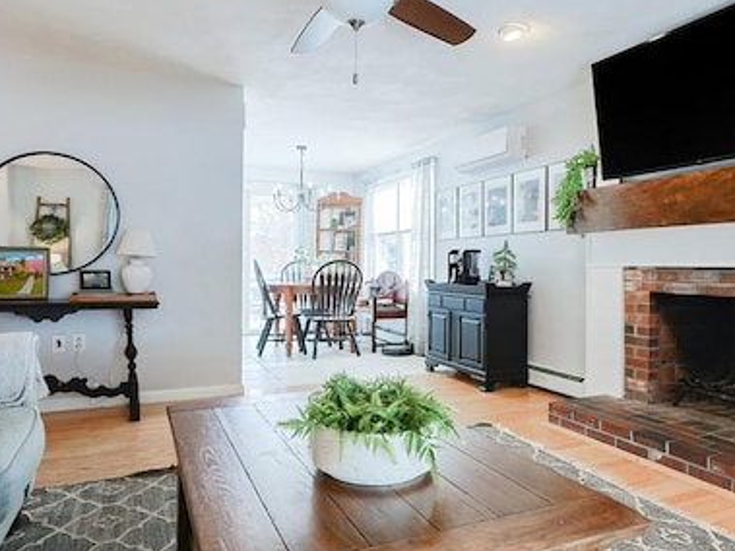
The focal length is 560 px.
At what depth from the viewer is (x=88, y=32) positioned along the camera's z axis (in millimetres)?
3128

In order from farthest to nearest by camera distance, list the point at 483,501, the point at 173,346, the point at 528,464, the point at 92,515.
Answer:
the point at 173,346, the point at 92,515, the point at 528,464, the point at 483,501

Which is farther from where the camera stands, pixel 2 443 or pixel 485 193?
pixel 485 193

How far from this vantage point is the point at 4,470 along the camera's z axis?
1495 mm

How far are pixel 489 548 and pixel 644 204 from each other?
2.64m

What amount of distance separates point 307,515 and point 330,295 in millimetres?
4484

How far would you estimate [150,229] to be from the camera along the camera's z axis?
3.82 meters

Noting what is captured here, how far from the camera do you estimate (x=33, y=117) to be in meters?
3.56

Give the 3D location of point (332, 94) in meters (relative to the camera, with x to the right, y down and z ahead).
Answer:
(-0.26, -1.37, 4.18)

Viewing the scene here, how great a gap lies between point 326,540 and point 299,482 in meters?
0.27

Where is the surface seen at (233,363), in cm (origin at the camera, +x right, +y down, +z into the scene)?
(-96, 63, 403)

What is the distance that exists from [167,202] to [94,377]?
1258 mm

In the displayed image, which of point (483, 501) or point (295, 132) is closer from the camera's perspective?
point (483, 501)

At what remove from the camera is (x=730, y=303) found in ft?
9.95

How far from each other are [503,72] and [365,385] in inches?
115

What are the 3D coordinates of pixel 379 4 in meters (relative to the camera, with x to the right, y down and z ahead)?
(0.04, -0.92, 1.87)

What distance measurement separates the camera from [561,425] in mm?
3226

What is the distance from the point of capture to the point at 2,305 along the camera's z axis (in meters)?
3.15

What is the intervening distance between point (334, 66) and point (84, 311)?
2.27 m

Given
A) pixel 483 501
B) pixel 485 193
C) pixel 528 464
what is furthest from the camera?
pixel 485 193

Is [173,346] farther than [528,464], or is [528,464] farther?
[173,346]

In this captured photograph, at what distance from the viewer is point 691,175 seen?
2825 millimetres

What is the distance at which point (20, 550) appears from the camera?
6.22ft
